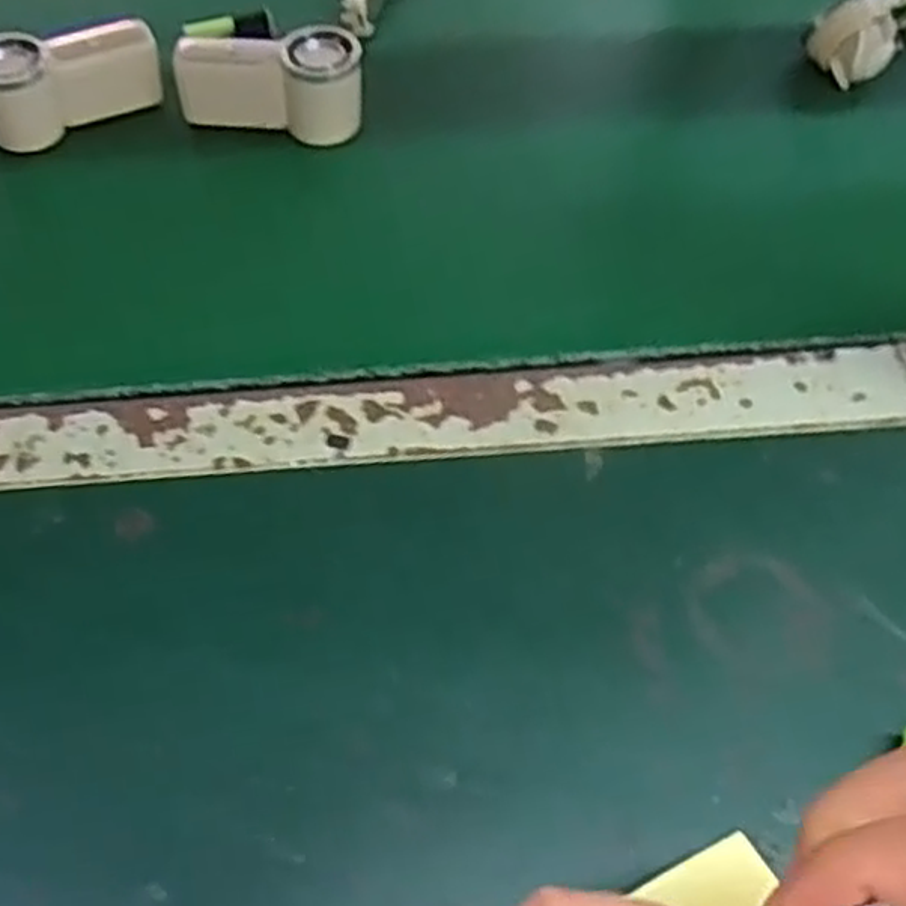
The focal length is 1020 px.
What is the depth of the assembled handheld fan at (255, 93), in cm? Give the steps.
Edge pixels: (174, 83), (363, 83)
True span ≈ 9.8 cm
Apparent span = 363 − 174 = 189 px
Depth = focal length × true span / apparent span = 1020 × 9.8 / 189 = 52.9 cm
